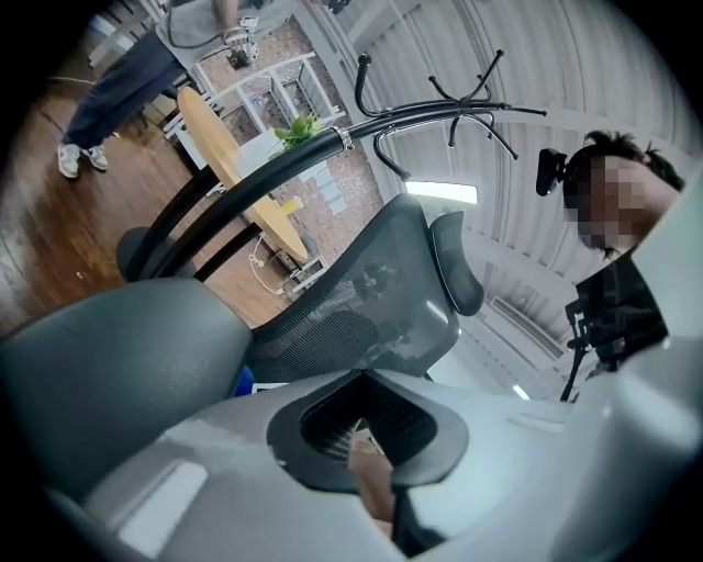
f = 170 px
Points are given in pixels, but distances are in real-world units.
- spatial distance the point at 272,347 to the point at 308,325: 7 centimeters
- farther object (the point at 272,347 | the point at 277,261): the point at 277,261
- measured depth of the point at 308,325: 27 centimeters
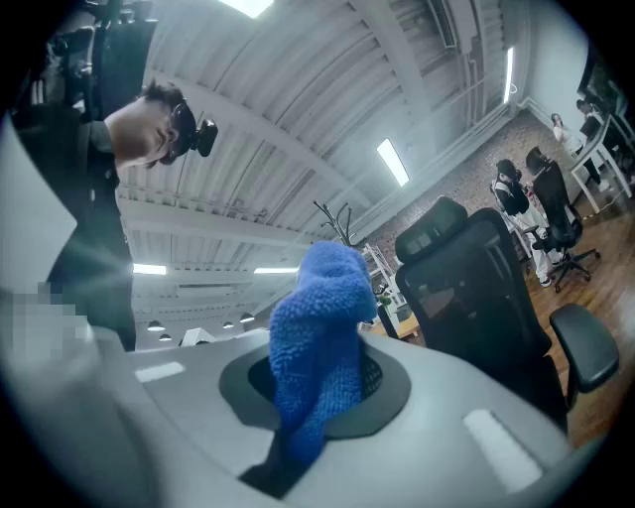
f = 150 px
- spatial distance the point at 246,135 to the point at 237,199: 90 centimeters
- farther object (the point at 379,234 | the point at 281,204): the point at 379,234
- measured depth of the point at 246,135: 125 centimeters
